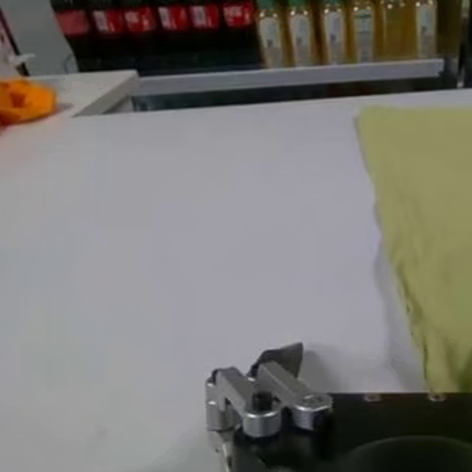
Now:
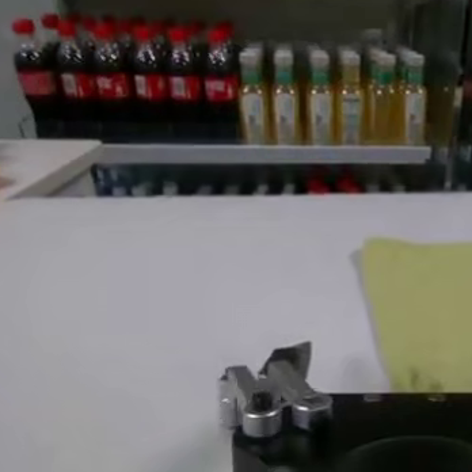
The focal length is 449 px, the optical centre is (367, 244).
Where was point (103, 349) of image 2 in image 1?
[161, 205]
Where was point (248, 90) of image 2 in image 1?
[264, 14]
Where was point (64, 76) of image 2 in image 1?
[95, 14]
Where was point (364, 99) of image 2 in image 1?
[375, 14]
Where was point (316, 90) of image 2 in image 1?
[329, 8]
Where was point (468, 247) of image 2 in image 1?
[452, 129]
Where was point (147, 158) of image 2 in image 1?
[178, 87]
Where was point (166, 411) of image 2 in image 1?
[209, 236]
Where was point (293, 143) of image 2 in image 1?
[311, 64]
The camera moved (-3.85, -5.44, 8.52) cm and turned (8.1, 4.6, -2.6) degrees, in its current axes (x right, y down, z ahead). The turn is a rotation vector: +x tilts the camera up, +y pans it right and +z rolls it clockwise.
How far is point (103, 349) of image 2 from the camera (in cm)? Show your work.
Match in image 1: (161, 205)
Lens distortion: small
With the camera's turn undone = (161, 205) rotated by (-8.1, -4.6, 2.6) degrees = (117, 258)
Parallax in y = 258 - 349 = -91 px
Pixels from centre = 258 - 244 = 14 px
Depth = (focal length * move down - pixels from centre * move ahead) / parallax = (449 * (-5.44) - 14 * 8.52) / (-91) = (-2442.56 - 119.28) / (-91) = -2561.84 / (-91) = 28.2 cm
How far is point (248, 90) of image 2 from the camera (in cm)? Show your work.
Match in image 1: (264, 14)
Lens distortion: small
With the camera's turn undone = (264, 14) rotated by (-8.1, -4.6, 2.6) degrees = (242, 81)
Parallax in y = 81 - 90 = -9 px, too small to triangulate
Estimated depth ≈ 95.2 cm
